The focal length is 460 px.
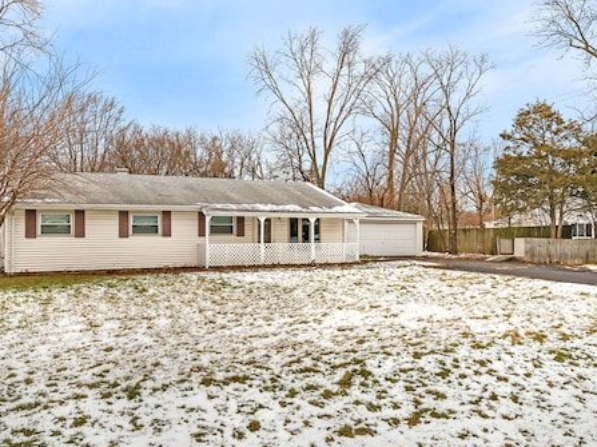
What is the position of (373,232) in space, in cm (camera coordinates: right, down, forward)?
(377, 48, 2362)

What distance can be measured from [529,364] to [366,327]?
2390mm

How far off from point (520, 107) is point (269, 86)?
1464 cm

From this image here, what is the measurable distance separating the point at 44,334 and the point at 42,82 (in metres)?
8.55

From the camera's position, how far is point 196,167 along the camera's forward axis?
32.7m

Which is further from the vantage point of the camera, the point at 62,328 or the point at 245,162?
the point at 245,162

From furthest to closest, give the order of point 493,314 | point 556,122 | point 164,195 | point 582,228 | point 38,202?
point 582,228 > point 556,122 > point 164,195 > point 38,202 > point 493,314

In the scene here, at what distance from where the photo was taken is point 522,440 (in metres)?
3.83

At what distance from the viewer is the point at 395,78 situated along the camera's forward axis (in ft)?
97.0

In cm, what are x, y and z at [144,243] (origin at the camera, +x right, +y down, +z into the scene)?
(-535, 70, 1596)

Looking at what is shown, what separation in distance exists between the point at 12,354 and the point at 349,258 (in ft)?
47.5

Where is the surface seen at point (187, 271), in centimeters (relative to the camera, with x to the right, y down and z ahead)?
(-365, 158, 1509)

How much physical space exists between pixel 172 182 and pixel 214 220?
3.05 meters

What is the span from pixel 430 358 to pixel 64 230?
13.0 meters

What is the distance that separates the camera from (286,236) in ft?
61.3

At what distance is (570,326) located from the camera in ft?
24.5

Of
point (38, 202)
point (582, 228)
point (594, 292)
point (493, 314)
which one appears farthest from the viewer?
point (582, 228)

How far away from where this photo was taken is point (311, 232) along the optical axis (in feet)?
59.0

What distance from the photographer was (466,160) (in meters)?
35.1

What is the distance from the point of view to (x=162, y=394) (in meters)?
4.50

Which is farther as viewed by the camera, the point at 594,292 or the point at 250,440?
the point at 594,292

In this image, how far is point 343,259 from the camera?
18.6 m

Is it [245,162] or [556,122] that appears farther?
[245,162]
